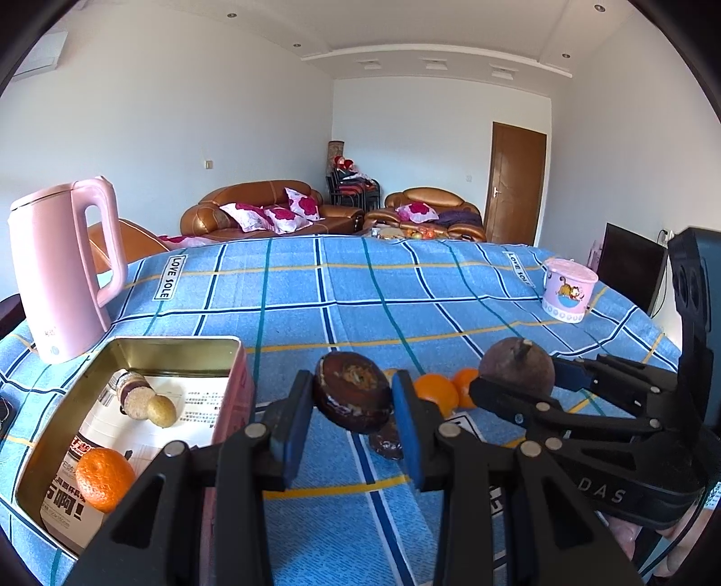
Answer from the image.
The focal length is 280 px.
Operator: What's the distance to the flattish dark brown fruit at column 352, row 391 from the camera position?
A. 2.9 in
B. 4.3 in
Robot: B
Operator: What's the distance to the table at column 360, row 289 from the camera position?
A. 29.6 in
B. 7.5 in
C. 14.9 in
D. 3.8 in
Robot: C
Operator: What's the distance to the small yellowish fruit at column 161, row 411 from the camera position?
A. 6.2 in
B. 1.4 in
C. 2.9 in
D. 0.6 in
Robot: A
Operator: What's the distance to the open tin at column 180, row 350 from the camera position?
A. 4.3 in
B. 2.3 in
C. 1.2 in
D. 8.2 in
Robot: D
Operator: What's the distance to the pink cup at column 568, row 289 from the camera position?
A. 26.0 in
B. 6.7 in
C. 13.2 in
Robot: C
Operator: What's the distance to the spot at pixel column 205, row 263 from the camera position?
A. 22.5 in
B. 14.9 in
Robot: B
